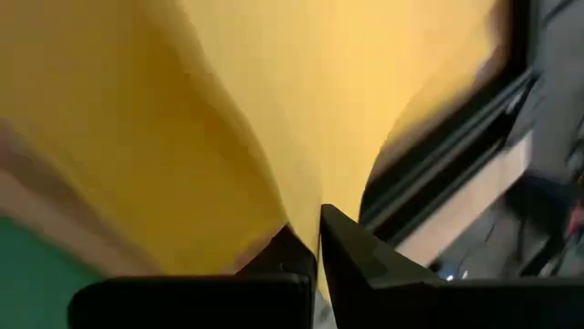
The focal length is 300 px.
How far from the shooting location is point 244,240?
0.22 meters

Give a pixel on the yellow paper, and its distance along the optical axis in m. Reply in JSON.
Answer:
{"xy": [273, 109], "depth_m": 0.190}

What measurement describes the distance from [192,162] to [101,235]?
6.6cm

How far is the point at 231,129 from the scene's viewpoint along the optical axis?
182mm

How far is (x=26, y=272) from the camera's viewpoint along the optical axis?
0.515 ft

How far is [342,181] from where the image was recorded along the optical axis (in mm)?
243

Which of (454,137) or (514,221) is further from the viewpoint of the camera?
(514,221)

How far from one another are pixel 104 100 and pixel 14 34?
3.9cm

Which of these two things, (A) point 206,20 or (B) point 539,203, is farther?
(B) point 539,203

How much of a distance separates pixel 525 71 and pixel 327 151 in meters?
0.21

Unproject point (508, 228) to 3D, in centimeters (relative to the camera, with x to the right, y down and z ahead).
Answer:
(179.7, 52.0, 243.2)

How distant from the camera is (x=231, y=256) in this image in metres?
0.22

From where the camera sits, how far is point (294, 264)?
0.06 meters

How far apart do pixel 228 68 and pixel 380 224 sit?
0.19 meters

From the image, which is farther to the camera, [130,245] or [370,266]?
[130,245]

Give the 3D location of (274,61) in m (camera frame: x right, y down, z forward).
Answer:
(-0.011, -0.063, 0.178)

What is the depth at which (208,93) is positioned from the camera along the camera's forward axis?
0.17m

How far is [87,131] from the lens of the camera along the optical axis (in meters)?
0.14
